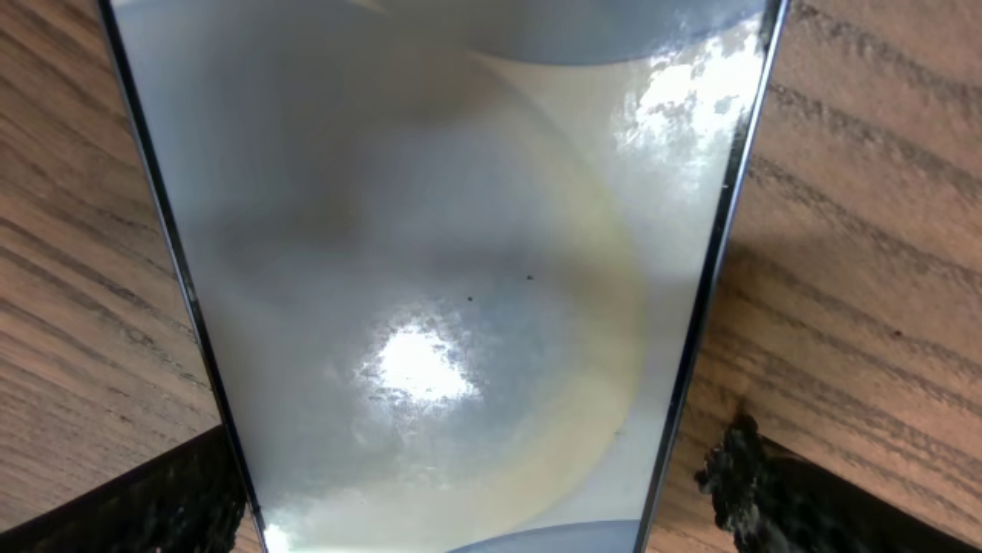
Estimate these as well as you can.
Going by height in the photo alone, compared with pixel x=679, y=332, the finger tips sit lower.
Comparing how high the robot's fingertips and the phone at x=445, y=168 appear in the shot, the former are lower.
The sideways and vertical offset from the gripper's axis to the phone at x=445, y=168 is 0.01 m left and 0.06 m up.
